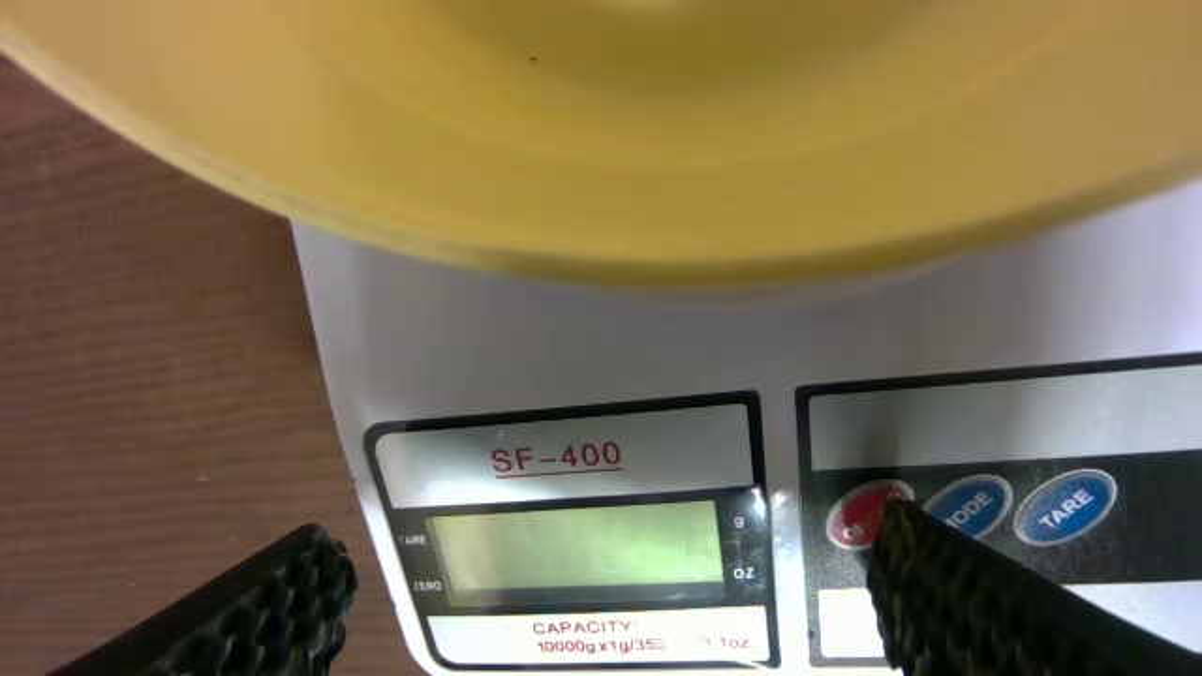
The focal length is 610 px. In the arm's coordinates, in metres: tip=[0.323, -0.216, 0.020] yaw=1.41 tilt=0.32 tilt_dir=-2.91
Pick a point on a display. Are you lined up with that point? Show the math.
Display: at (571, 551)
Spot straight below the gripper: (608, 523)
Gap right in the image ≈ -0.006 m
Gap up in the image ≈ -0.007 m
Image right, in the arm's axes = (cos(yaw), sin(yaw)) = (cos(1.41), sin(1.41)) = (0.160, 0.987)
Image up, in the arm's axes = (-sin(yaw), cos(yaw)) = (-0.987, 0.160)
Move = gap right × image right + gap up × image up = -0.006 × (0.160, 0.987) + (-0.007) × (-0.987, 0.160) = (0.006, -0.007) m
Goal = tip + move = (0.323, -0.216) + (0.006, -0.007) = (0.329, -0.223) m
Distance to move = √(0.006² + (-0.007)²) = 0.009 m
Lined up (within 0.02 m)? 0.009 < 0.02, so yes
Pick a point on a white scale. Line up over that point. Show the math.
White scale: at (562, 338)
Spot straight below the gripper: (608, 523)
Gap right in the image ≈ -0.006 m
Gap up in the image ≈ 0.032 m
Image right, in the arm's axes = (cos(yaw), sin(yaw)) = (cos(1.41), sin(1.41)) = (0.160, 0.987)
Image up, in the arm's axes = (-sin(yaw), cos(yaw)) = (-0.987, 0.160)
Move = gap right × image right + gap up × image up = -0.006 × (0.160, 0.987) + 0.032 × (-0.987, 0.160) = (-0.033, -0.001) m
Goal = tip + move = (0.323, -0.216) + (-0.033, -0.001) = (0.290, -0.217) m
Distance to move = √((-0.033)² + (-0.001)²) = 0.033 m
Already lined up (within 0.02 m)? 0.033 ≥ 0.02, so no
